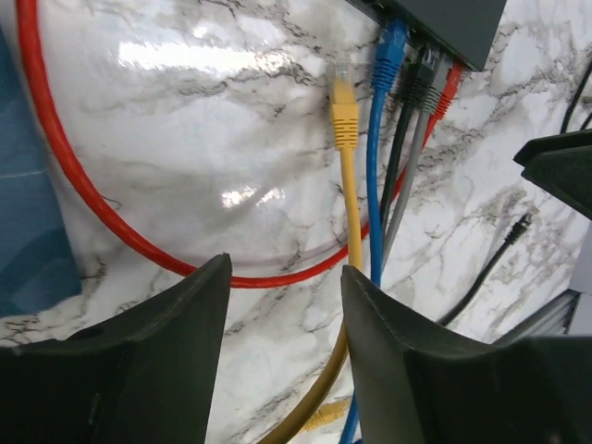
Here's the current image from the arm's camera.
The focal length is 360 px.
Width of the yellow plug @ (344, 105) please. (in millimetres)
Looks like 13 millimetres.

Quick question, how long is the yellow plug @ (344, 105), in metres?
My estimate is 0.04 metres.

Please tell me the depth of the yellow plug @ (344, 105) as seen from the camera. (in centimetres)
Roughly 18 centimetres.

